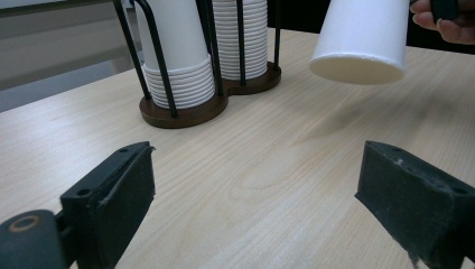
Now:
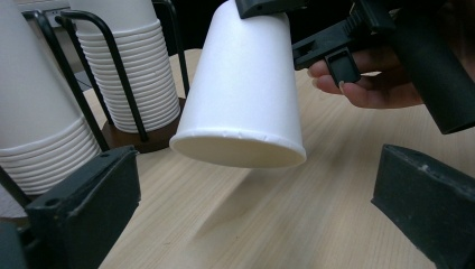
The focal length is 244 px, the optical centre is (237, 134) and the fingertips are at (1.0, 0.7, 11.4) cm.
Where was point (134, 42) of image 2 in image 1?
[251, 4]
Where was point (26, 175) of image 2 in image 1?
[177, 92]
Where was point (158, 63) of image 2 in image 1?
[261, 24]
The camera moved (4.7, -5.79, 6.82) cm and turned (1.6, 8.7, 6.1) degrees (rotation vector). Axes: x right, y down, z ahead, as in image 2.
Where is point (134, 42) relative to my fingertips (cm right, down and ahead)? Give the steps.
Match in image 1: (251, 4)
Lens distortion: small
Corrected for the turn = (251, 4) rotated by (-1.6, -8.7, -6.1) degrees = (201, 13)
Parallax in x = 201 - 134 = 67 px
Pixels from centre = 201 - 237 = -36 px
Depth = (focal length * move right - pixels from centre * move ahead) / parallax = (244 * 4.7 - (-36) * 6.82) / 67 = (1146.8 - (-245.52)) / 67 = 1392.32 / 67 = 20.8 cm
Right of the camera = (x - centre x) * depth / focal length = (134 - 237) * 20.8 / 244 = -8.8 cm
Down from the camera = (y - centre y) * depth / focal length = (42 - 134) * 20.8 / 244 = -7.8 cm
From the fingertips = (right, down, depth) - fingertips = (-8.8, -7.8, 20.8) - (1.0, 0.7, 11.4) = (-9.8, -8.5, 9.4) cm
Between the fingers? no
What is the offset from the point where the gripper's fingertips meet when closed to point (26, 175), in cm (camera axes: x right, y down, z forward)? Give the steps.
Match in image 1: (177, 92)
Lens distortion: small
Corrected for the turn = (177, 92) rotated by (-1.6, -8.7, -6.1) degrees = (132, 106)
Parallax in x = 132 - 26 = 106 px
Pixels from centre = 132 - 237 = -105 px
Depth = (focal length * move right - pixels from centre * move ahead) / parallax = (244 * 4.7 - (-105) * 6.82) / 106 = (1146.8 - (-716.1)) / 106 = 1862.9 / 106 = 17.6 cm
Right of the camera ~ -15.4 cm
Down from the camera ~ 3.0 cm
From the fingertips = (right, down, depth) - fingertips = (-15.4, 3.0, 17.6) - (1.0, 0.7, 11.4) = (-16.4, 2.3, 6.2) cm
Between the fingers? no
